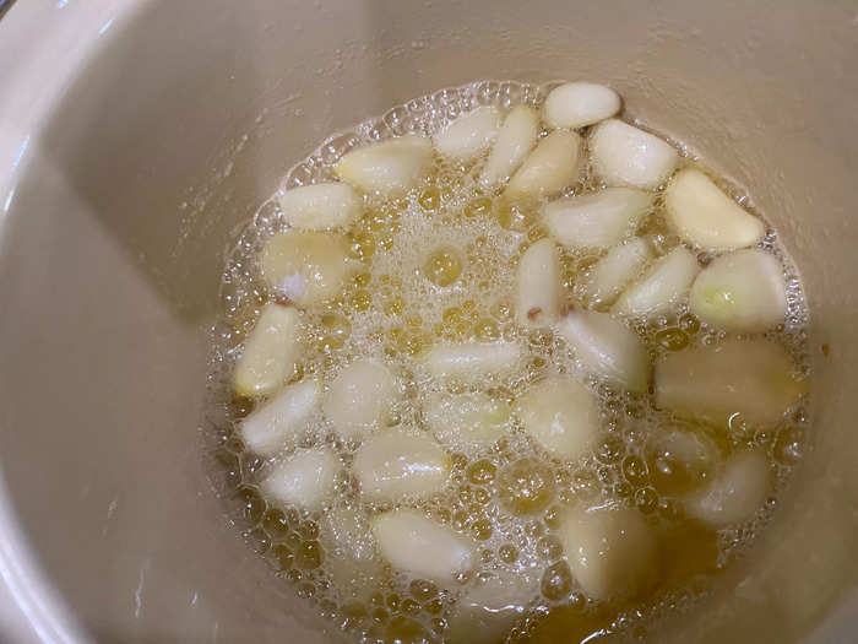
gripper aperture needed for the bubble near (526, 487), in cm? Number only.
1.4

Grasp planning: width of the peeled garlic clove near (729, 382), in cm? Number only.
2.0

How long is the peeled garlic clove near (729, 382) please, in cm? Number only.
3.6

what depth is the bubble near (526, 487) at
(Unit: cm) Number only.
28.1

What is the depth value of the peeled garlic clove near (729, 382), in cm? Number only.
27.6

